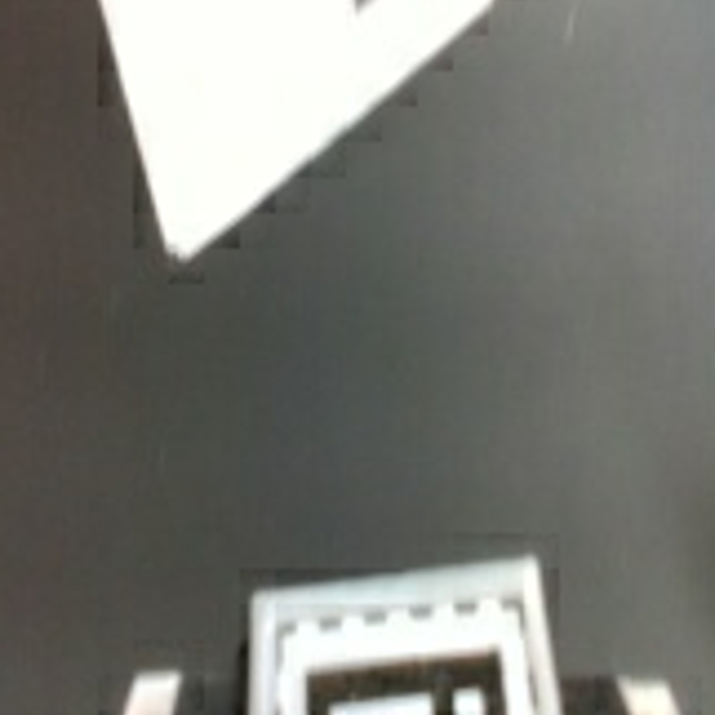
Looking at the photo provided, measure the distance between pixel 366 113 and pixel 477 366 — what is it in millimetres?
43

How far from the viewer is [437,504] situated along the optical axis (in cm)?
16.8

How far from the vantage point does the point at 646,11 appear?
0.580ft

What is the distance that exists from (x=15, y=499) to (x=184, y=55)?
0.066 meters

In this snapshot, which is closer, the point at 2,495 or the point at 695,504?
the point at 2,495

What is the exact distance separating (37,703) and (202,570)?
0.124 feet

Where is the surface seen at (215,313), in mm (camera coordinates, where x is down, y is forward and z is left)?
(-6, 159, 32)

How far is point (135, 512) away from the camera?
6.16 inches

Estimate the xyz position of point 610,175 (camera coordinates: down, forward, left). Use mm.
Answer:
(-26, 175, -63)

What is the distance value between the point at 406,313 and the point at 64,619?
0.282 feet

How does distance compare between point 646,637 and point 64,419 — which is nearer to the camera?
point 64,419

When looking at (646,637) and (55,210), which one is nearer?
(55,210)

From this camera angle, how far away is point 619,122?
0.176 metres

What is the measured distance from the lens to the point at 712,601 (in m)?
0.180

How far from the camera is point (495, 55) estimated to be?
6.70 inches

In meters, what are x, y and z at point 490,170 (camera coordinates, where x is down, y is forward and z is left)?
(-0.025, 0.170, -0.032)

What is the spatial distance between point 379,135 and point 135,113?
0.056m

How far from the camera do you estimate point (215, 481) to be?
15.9cm

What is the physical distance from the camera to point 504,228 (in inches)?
6.72

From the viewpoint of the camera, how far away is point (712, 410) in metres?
0.180

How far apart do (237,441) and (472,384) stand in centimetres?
5.7
